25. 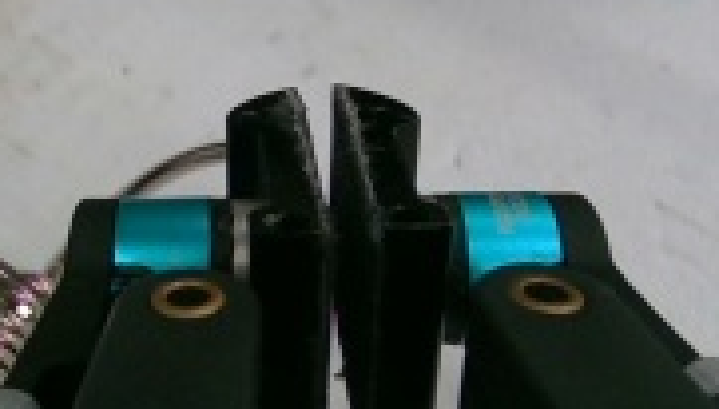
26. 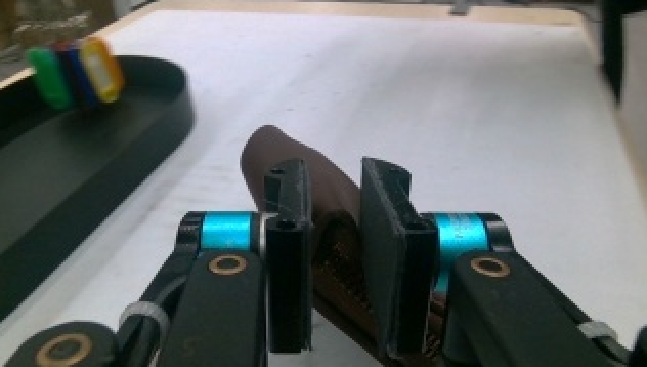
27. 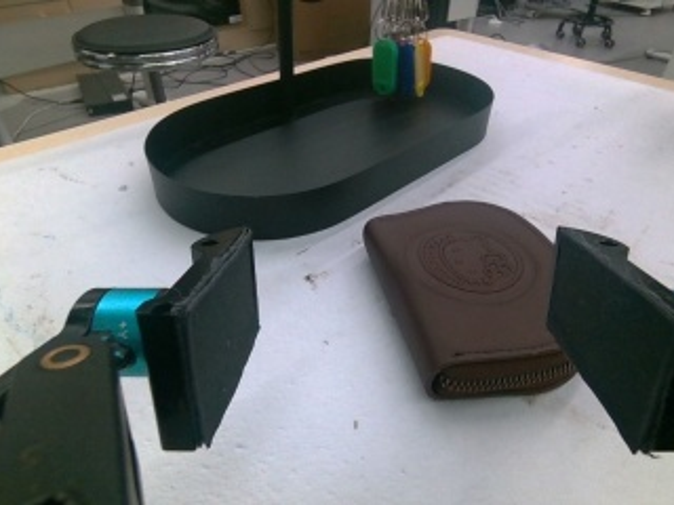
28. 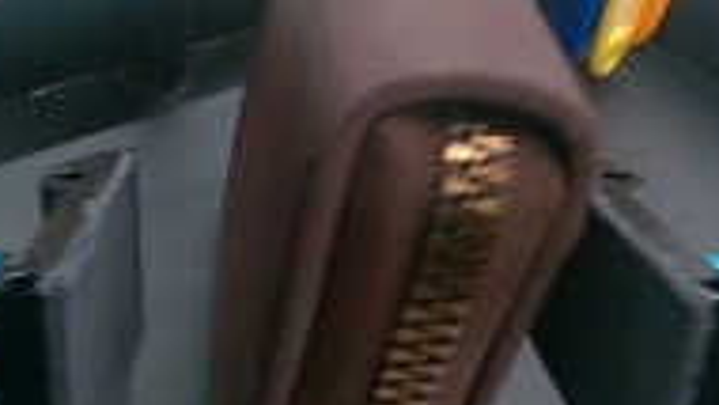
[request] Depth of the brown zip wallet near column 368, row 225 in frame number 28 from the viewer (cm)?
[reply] 7.6 centimetres
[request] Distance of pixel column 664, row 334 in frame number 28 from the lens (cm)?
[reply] 7.9 centimetres
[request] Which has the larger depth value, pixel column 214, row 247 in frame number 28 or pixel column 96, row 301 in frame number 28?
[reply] pixel column 214, row 247 in frame number 28
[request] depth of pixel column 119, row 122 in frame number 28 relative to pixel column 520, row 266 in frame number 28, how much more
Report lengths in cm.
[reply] 12.3 centimetres
